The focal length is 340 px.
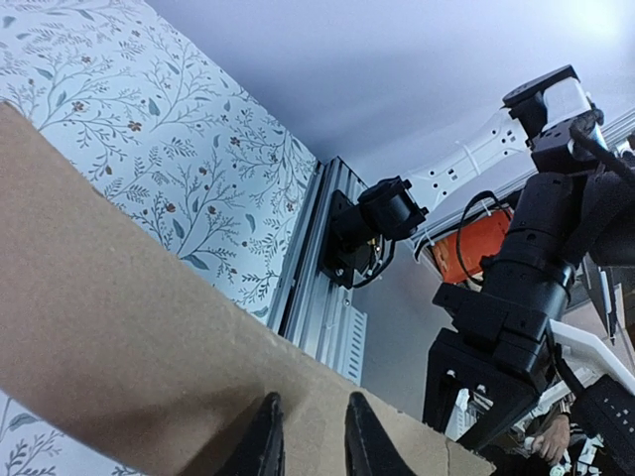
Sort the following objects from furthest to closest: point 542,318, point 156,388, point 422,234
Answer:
point 422,234
point 542,318
point 156,388

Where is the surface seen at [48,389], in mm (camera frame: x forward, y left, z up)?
(55, 61, -36)

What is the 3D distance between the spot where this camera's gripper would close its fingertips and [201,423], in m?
0.034

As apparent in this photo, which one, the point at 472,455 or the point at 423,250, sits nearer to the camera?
the point at 472,455

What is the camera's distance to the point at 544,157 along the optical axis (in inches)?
7.96

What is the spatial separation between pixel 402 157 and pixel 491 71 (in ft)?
0.887

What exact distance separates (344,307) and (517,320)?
1.197 feet

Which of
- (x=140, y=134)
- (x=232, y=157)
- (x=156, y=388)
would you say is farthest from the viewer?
(x=232, y=157)

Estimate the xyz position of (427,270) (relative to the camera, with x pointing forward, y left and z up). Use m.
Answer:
(0.797, -0.278, -0.093)

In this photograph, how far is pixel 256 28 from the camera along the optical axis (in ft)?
1.778

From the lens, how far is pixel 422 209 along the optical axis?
1.505ft

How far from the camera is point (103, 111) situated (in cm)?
32.6

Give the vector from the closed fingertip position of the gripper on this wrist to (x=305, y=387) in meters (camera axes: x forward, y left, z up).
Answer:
(0.005, 0.003, 0.005)

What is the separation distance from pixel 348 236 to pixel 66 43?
0.507 m

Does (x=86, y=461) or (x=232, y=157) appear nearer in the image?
(x=86, y=461)

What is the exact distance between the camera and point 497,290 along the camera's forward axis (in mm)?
173

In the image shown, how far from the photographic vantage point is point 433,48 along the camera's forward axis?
0.535 m

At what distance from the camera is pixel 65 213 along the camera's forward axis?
0.213ft

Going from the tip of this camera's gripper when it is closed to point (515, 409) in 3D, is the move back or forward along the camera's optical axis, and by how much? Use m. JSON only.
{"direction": "forward", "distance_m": 0.041}

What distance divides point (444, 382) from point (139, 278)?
165 mm

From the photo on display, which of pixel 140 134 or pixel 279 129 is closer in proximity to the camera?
pixel 140 134

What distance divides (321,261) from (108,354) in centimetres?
43.1

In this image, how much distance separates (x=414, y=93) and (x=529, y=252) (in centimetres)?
52.6

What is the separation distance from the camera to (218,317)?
8.7 cm

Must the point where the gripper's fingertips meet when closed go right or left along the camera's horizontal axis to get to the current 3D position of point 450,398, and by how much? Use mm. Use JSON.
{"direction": "right", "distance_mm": 79}

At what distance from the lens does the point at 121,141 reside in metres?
0.330

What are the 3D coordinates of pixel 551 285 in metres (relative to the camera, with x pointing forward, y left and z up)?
(0.156, -0.132, -0.029)
